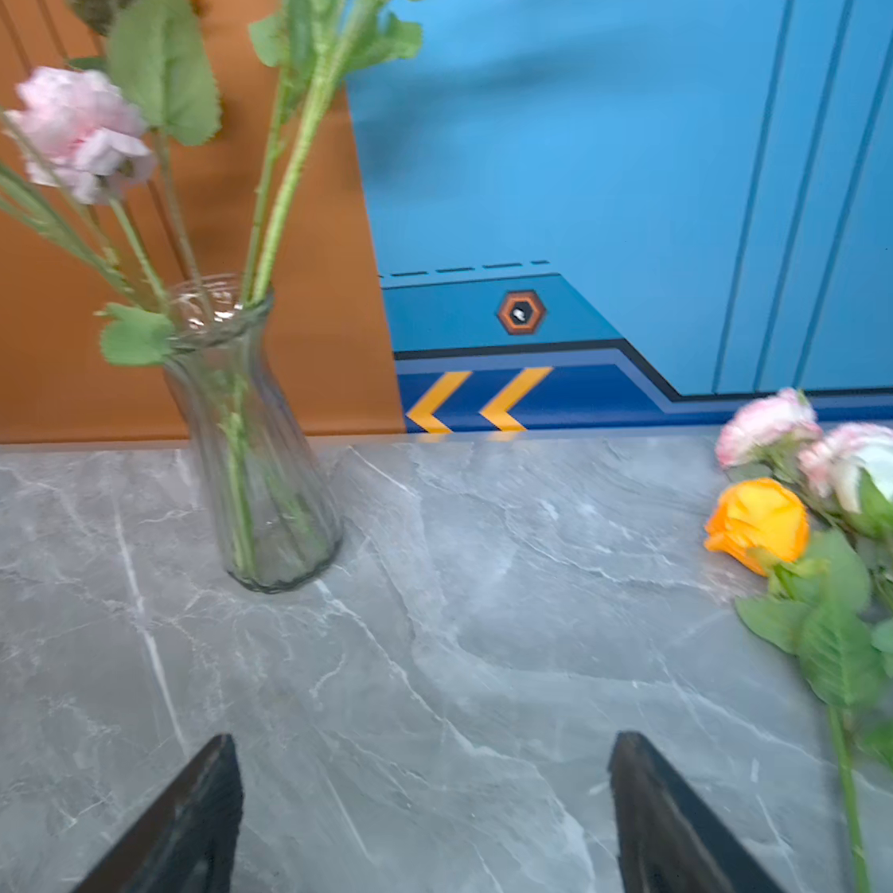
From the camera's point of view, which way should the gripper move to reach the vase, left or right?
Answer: left
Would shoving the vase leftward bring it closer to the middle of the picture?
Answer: no
